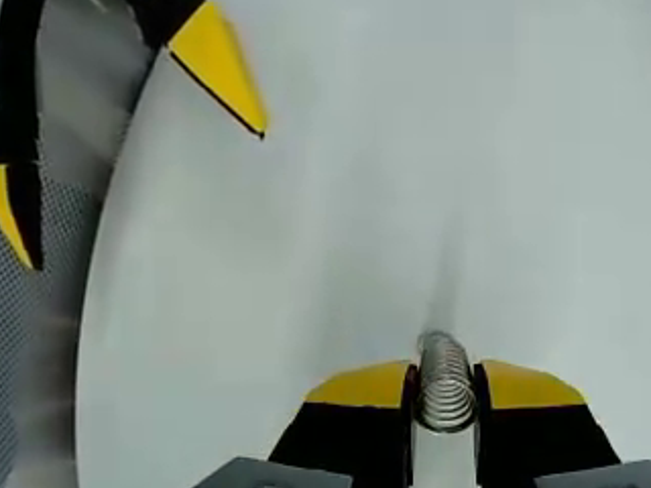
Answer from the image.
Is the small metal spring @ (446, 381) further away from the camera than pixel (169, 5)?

Nope.

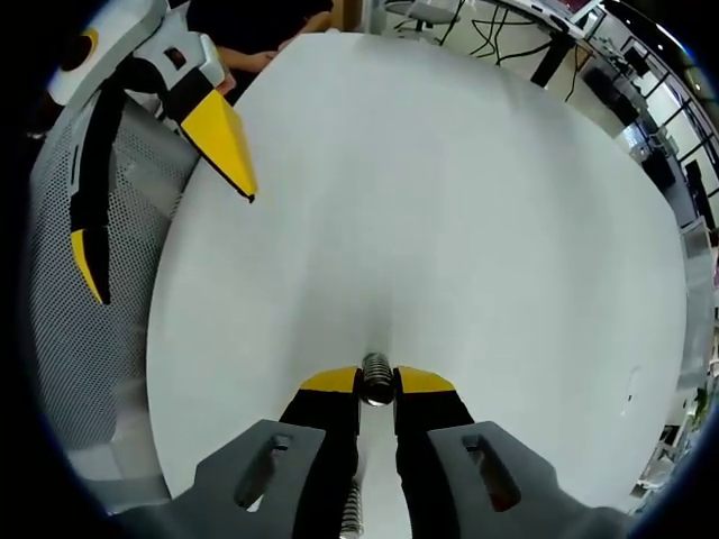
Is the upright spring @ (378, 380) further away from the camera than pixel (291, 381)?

Nope.

